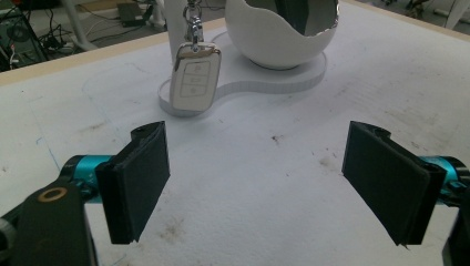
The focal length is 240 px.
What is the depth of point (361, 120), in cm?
26.6
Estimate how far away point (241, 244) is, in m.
0.162
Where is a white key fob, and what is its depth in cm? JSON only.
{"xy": [194, 78], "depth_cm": 21.0}
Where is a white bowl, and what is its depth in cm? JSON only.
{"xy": [268, 41], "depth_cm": 25.3}
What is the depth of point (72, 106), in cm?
25.1
